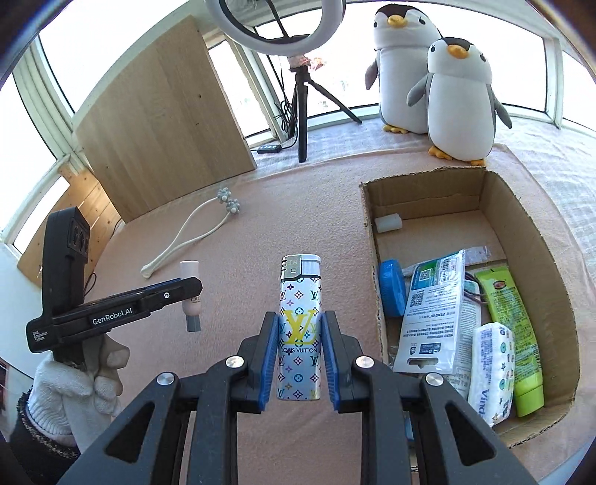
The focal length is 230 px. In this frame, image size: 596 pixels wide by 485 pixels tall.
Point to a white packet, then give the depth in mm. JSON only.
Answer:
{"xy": [436, 313], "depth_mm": 155}

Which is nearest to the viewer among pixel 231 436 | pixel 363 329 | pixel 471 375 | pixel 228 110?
pixel 231 436

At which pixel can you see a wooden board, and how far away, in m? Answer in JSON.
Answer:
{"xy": [163, 123], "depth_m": 0.401}

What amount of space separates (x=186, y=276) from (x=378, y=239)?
0.696 ft

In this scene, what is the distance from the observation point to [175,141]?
433mm

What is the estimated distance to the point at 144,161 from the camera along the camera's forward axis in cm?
47.3

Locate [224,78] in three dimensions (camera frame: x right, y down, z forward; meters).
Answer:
(-0.183, -0.442, 0.413)

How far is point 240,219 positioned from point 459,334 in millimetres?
350

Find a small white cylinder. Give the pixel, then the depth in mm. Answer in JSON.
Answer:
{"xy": [388, 222], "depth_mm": 247}

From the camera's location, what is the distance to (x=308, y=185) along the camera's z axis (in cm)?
36.8

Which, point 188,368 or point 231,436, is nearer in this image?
point 231,436

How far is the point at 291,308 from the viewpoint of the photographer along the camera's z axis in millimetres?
117

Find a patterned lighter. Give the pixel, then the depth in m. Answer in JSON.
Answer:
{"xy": [300, 328], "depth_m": 0.112}

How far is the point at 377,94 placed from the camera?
432mm

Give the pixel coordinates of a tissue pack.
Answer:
[491,369]

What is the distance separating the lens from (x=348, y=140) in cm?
42.9

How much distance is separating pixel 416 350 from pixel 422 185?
174mm

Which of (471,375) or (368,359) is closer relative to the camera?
(368,359)

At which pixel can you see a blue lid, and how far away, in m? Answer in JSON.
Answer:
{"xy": [392, 287], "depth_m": 0.167}

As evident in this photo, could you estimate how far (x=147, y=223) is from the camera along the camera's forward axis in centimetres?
54.5

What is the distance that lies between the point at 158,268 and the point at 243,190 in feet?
0.75

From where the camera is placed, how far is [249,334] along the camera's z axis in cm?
24.4

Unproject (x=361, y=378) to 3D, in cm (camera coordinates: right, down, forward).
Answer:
(2.2, 4.2, 7.2)
